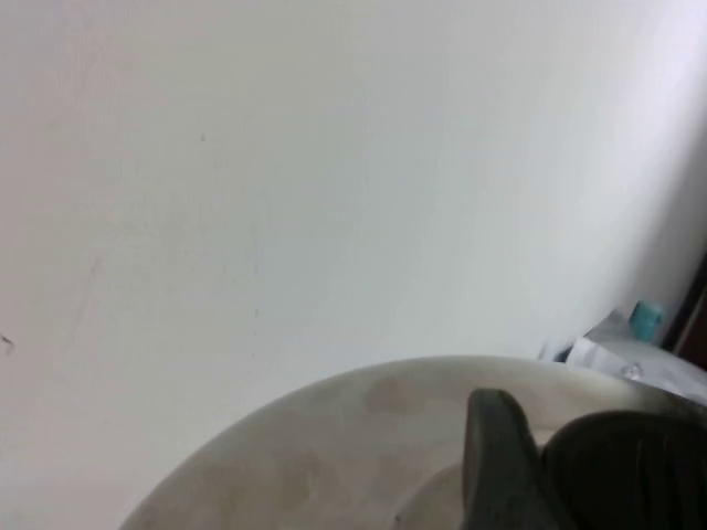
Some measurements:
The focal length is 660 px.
foreground pick, the point at (x=625, y=110) vs the point at (x=362, y=157) - the point at (x=362, y=157)
foreground pick, the point at (x=188, y=240) vs the point at (x=444, y=62) - the point at (x=188, y=240)
foreground pick, the point at (x=363, y=134) vs the point at (x=526, y=27) - the point at (x=363, y=134)
